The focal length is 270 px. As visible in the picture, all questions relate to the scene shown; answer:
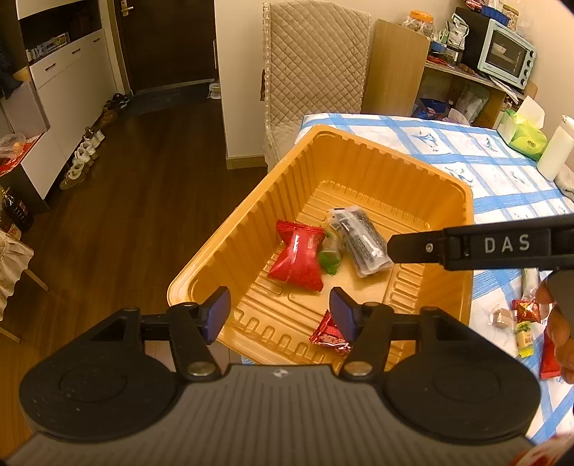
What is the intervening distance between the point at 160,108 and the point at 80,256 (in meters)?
1.603

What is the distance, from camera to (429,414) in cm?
3.9

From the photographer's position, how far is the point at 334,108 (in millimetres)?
1065

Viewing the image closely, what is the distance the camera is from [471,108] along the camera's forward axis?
1043mm

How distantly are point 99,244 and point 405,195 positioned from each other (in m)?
1.414

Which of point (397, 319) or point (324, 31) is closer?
point (397, 319)

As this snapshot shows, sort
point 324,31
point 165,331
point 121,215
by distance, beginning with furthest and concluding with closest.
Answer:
point 121,215, point 324,31, point 165,331

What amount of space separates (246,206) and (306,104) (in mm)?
952

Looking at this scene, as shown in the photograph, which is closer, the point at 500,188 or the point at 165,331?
the point at 165,331

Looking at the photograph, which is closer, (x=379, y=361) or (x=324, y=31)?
(x=379, y=361)

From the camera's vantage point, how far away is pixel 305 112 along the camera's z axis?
3.497 ft

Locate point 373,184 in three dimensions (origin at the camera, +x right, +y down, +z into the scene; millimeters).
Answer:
(116, -53, 321)

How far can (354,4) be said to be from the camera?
854mm

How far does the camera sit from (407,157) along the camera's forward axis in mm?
289

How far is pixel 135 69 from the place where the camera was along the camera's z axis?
2.185m

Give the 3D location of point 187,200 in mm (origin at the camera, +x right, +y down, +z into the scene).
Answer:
(-502, -139, 1370)

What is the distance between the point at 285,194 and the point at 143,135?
200.6 cm

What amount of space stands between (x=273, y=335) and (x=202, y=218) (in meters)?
1.151

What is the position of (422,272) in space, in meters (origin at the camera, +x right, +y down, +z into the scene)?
(0.155, 0.050, 0.262)

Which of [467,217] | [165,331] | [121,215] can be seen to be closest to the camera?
[165,331]

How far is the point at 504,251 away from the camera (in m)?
0.084

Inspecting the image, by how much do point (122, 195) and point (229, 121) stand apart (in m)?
0.777

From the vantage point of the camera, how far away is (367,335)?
0.076 meters
